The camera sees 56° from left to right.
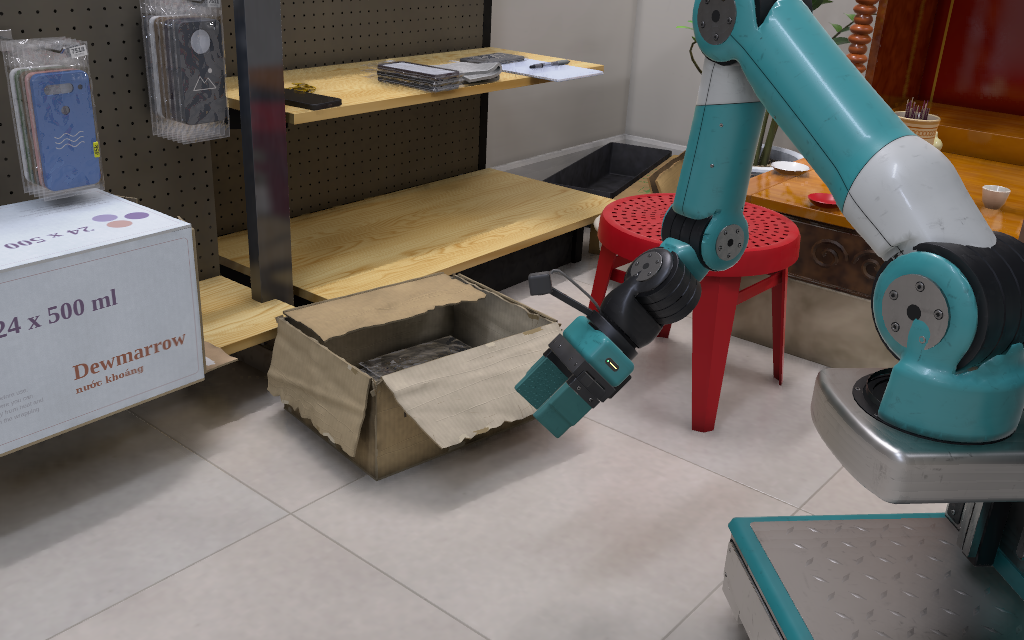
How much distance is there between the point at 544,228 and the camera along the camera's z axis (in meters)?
2.080

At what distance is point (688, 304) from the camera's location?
1051 mm

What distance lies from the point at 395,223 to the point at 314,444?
2.360 feet

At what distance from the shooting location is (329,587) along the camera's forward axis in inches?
45.77

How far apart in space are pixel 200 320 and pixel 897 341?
914 millimetres

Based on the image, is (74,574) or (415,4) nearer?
(74,574)

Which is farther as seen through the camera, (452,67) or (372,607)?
(452,67)

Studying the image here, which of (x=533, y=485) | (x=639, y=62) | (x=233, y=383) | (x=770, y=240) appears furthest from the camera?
(x=639, y=62)

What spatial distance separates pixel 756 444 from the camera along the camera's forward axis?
1527 mm

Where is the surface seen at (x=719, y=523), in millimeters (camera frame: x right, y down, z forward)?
(284, 279, 1324)

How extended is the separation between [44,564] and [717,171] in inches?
36.23

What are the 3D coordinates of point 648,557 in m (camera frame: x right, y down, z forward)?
(0.176, 0.306, 1.246)

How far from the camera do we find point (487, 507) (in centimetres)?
133.2

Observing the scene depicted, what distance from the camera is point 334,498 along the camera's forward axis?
1335 millimetres

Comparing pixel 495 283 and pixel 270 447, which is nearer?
pixel 270 447

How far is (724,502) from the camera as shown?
4.501 feet

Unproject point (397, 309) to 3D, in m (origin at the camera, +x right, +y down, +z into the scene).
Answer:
(-0.182, -0.017, 1.536)

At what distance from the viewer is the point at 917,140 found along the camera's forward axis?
82.9cm

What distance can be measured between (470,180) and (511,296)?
47.6 centimetres

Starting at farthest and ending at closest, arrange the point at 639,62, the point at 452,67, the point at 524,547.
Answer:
the point at 639,62, the point at 452,67, the point at 524,547

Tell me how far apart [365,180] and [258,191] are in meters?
0.662

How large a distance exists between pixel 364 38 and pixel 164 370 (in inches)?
40.96

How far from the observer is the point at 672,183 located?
7.922ft
